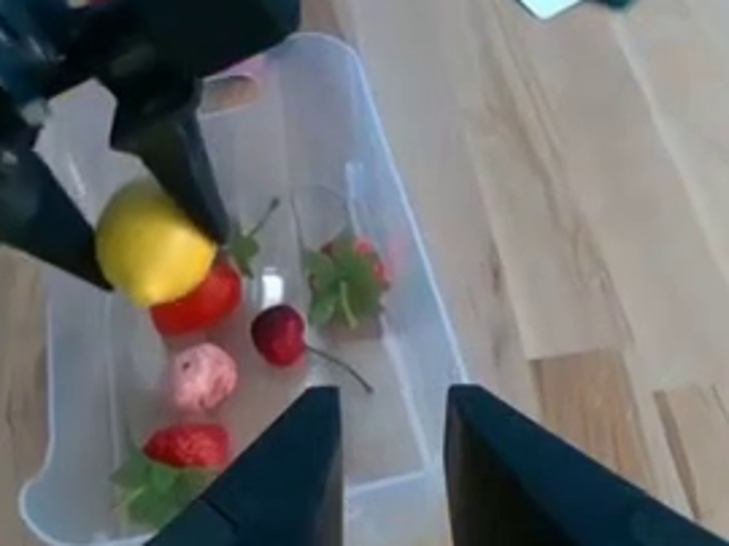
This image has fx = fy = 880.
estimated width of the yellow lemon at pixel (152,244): 4.0 centimeters
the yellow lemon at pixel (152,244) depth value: 29.8 centimeters
